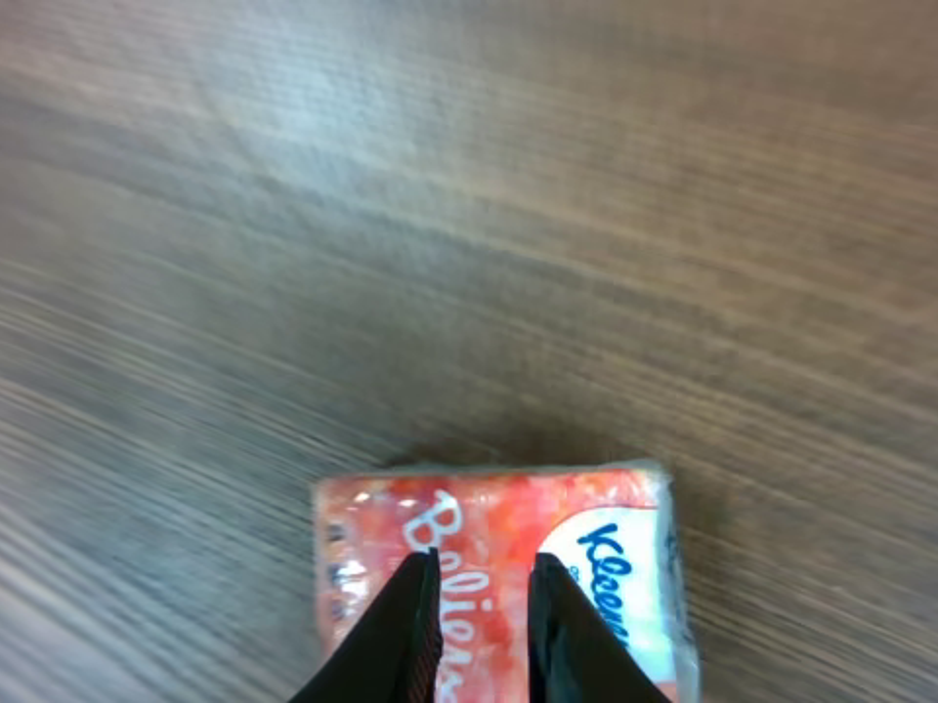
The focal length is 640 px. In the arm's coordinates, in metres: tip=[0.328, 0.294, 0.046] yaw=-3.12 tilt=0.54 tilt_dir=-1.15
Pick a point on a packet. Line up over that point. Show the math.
Packet: at (587, 514)
Spot straight below the gripper: (512, 543)
Gap right in the image ~ 0.014 m
Gap up in the image ~ 0.006 m
Image right, in the arm's axes = (cos(yaw), sin(yaw)) = (cos(-3.12), sin(-3.12)) = (-1.000, -0.022)
Image up, in the arm's axes = (-sin(yaw), cos(yaw)) = (0.022, -1.000)
Move = gap right * image right + gap up * image up = 0.014 * (-1.000, -0.022) + 0.006 * (0.022, -1.000) = (-0.014, -0.006) m
New position = tip + move = (0.328, 0.294) + (-0.014, -0.006) = (0.314, 0.288) m
Distance to move = sqrt((-0.014)**2 + (-0.006)**2) = 0.015 m
Already lined up (within 0.02 m)? 0.015 < 0.02, so yes
